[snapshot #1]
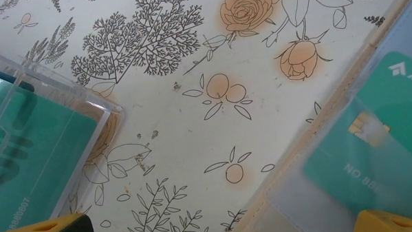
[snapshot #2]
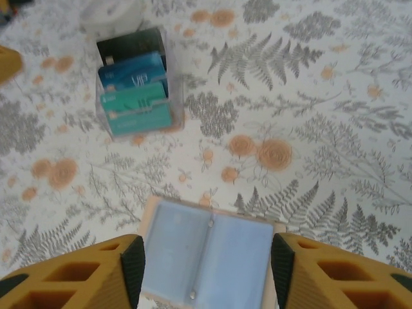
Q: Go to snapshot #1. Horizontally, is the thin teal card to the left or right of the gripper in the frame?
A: Right.
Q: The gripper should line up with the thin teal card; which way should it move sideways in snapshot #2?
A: Left.
